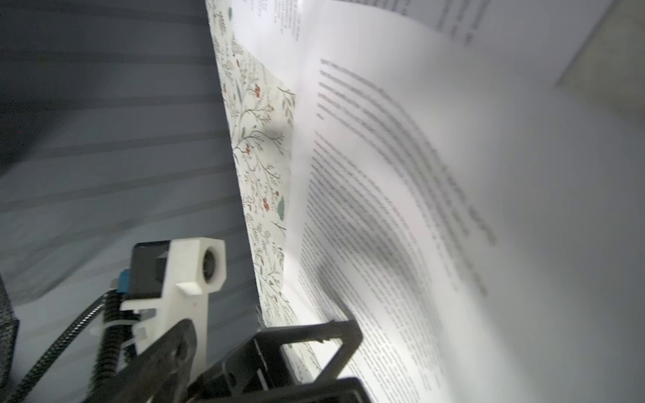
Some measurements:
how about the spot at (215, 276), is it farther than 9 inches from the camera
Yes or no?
no
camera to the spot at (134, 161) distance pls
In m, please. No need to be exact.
0.39 meters
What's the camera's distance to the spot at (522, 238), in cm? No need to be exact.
9 centimeters
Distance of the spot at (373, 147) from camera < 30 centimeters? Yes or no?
yes
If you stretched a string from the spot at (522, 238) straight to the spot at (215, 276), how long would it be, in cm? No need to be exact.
17 centimeters
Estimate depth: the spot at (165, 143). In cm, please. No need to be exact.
40 centimeters
